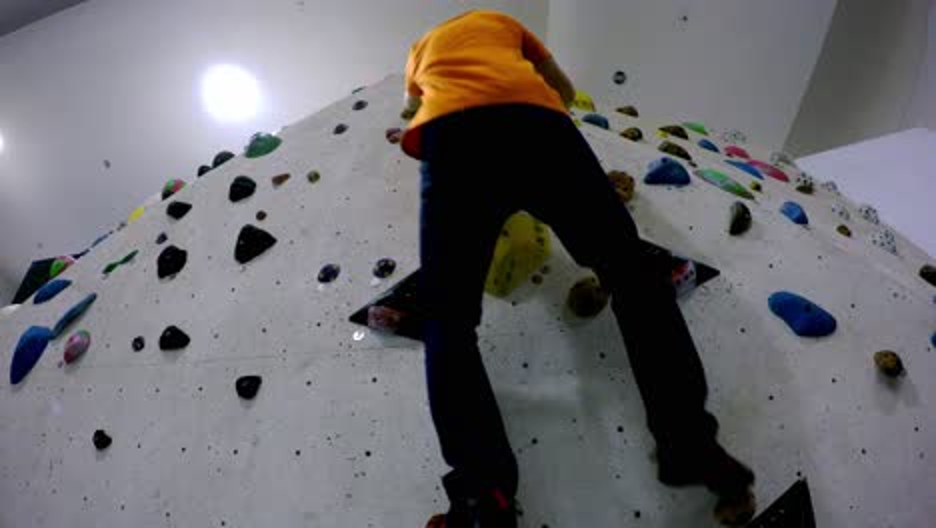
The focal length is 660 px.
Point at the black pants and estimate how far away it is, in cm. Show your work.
Pixel: (597, 241)
Opposite edges: (477, 109), (669, 449)
Apparent span = √((669 - 477)² + (449 - 109)²) = 390 px
True span ≈ 92.8 cm
Depth = focal length × true span / apparent span = 660 × 92.8 / 390 = 157.0 cm
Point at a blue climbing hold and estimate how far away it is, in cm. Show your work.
Pixel: (803, 315)
Opposite edges: (771, 299), (835, 331)
Apparent span = √((835 - 771)² + (331 - 299)²) = 72 px
True span ≈ 20.3 cm
Depth = focal length × true span / apparent span = 660 × 20.3 / 72 = 186.1 cm
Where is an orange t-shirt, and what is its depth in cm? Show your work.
Pixel: (475, 69)
Opposite edges: (407, 91), (549, 51)
Apparent span = √((549 - 407)² + (91 - 51)²) = 148 px
True span ≈ 38.2 cm
Depth = focal length × true span / apparent span = 660 × 38.2 / 148 = 170.4 cm
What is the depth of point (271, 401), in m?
1.95
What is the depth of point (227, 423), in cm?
196.1
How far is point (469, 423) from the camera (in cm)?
148.5
